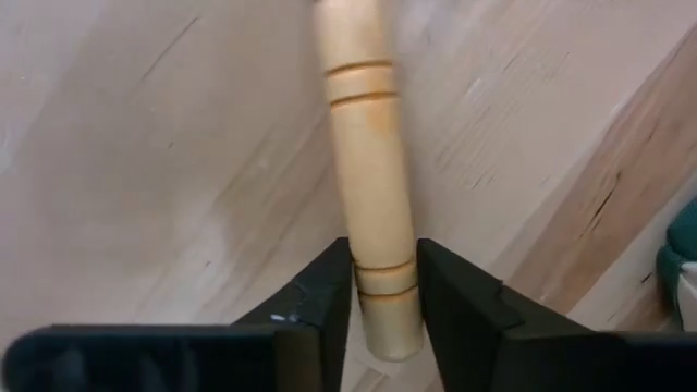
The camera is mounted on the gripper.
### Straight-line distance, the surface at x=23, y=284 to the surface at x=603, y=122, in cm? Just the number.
18.4

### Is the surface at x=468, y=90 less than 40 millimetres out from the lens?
No

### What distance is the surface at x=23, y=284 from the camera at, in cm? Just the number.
9.6

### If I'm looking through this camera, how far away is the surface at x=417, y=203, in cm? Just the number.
11.2

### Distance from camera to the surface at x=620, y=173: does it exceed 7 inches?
No

